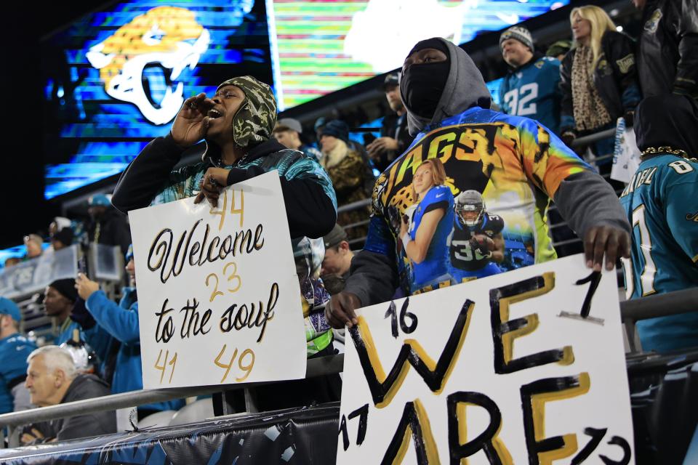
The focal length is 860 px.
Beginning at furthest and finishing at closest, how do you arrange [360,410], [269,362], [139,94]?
[139,94], [269,362], [360,410]

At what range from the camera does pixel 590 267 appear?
1.64 metres

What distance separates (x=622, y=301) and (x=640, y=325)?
128 centimetres

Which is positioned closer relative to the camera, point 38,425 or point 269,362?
point 269,362

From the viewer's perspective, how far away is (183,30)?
44.6ft

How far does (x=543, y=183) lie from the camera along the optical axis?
198cm

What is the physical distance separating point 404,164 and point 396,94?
3788 mm

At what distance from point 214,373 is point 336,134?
13.8 feet

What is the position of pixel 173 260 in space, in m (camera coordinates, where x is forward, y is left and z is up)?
(2.65, 0.54, -0.09)

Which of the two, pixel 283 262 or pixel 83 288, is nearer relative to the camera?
pixel 283 262

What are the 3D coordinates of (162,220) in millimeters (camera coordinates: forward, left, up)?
(2705, 584, 38)

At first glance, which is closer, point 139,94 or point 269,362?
point 269,362

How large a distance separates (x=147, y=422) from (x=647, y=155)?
299 centimetres

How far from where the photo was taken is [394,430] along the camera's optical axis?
1861mm

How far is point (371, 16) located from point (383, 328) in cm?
864

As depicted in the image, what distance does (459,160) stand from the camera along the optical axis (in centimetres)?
208

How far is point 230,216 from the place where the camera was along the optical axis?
2529mm

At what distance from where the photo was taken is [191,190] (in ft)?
9.00

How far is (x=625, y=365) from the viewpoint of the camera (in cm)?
153

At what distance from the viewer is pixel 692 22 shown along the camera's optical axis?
4.70 metres

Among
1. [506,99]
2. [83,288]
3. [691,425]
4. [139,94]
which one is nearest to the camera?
[691,425]

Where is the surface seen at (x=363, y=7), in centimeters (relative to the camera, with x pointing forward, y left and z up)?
(1039, -17, 271)

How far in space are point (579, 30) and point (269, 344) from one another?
3858 mm
